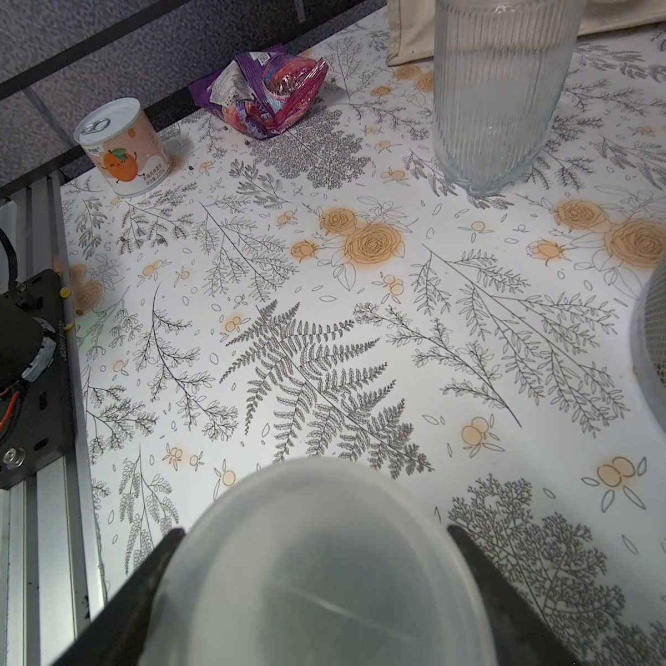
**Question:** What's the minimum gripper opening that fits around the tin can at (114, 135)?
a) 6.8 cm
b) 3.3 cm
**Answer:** a

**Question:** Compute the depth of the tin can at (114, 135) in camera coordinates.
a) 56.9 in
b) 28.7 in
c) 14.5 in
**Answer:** c

